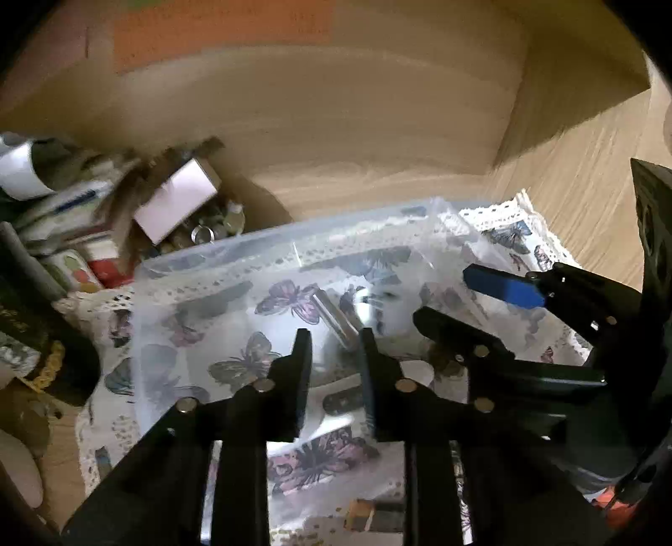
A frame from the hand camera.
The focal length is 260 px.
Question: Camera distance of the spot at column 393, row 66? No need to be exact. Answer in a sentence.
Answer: Relative to the camera, the spot at column 393, row 66 sits at a depth of 21 centimeters.

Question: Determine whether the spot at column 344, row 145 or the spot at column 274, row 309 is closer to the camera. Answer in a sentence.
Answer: In this photo, of the spot at column 344, row 145 and the spot at column 274, row 309, the one closer to the camera is the spot at column 274, row 309.

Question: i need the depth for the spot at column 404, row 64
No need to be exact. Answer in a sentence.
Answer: In camera coordinates, the spot at column 404, row 64 has a depth of 21 centimeters.

